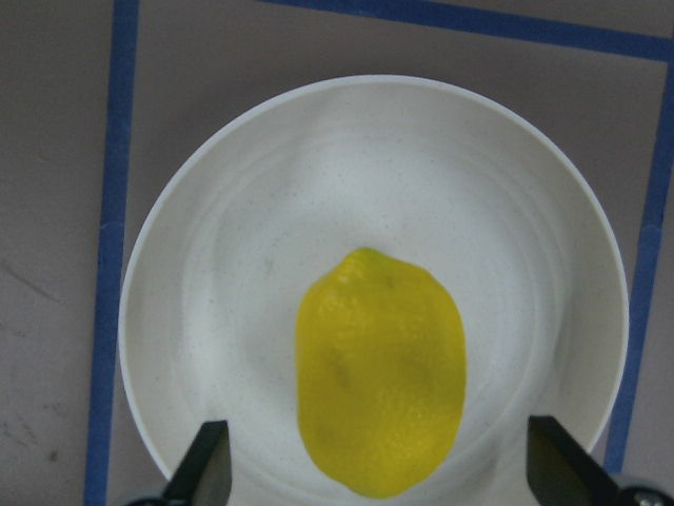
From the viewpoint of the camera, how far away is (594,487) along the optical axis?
110 mm

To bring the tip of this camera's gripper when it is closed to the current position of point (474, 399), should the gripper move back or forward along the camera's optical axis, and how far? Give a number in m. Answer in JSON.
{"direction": "forward", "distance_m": 0.057}

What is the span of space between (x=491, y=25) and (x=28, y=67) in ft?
0.616

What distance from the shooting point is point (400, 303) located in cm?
15.4

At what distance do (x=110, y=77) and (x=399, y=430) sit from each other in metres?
0.173

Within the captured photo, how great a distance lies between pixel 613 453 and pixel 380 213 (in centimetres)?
15.8

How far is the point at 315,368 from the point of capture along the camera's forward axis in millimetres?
156

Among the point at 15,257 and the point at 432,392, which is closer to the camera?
the point at 432,392

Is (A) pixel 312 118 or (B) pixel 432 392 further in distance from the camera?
(A) pixel 312 118

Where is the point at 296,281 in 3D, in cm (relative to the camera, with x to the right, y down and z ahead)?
(-1.8, 1.2, 20.6)

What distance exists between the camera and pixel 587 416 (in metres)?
0.201

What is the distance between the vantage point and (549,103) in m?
0.207

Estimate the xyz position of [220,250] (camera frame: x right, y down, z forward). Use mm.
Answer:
(-48, -1, 200)

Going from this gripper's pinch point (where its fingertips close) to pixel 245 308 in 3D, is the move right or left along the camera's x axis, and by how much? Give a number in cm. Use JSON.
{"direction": "left", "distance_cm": 5.1}

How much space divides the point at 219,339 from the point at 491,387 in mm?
120

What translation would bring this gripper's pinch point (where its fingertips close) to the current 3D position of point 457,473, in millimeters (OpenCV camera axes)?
(40, 40, 56)

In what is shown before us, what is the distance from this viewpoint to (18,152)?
0.198 meters

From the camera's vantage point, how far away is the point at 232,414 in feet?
0.685

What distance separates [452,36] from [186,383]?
18.0cm

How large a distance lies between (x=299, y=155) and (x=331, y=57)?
0.043 metres

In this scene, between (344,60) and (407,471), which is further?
(344,60)

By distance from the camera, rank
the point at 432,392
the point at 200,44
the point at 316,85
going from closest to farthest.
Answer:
the point at 432,392 → the point at 316,85 → the point at 200,44

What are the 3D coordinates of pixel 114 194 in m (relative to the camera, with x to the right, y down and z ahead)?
(-0.093, -0.024, 0.202)

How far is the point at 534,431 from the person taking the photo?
0.140 m

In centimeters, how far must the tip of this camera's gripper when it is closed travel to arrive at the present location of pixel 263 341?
6.8

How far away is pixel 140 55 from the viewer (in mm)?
196

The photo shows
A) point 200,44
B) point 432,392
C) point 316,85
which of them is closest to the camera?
point 432,392
